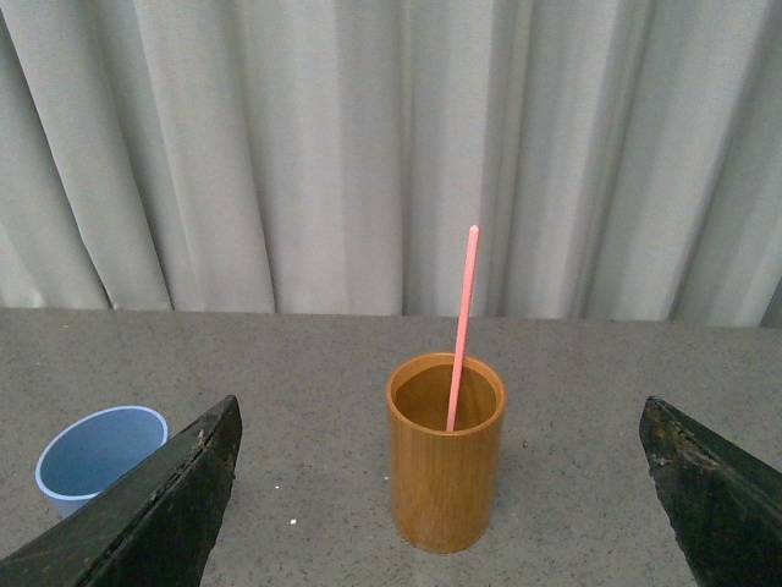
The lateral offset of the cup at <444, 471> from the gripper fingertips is 2.6 cm right.
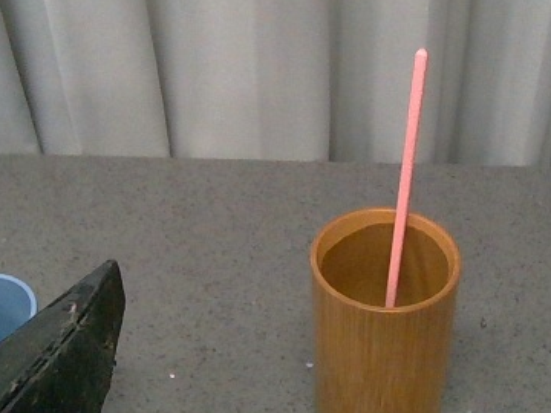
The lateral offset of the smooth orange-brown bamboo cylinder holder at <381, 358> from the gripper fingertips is 2.7 cm right.
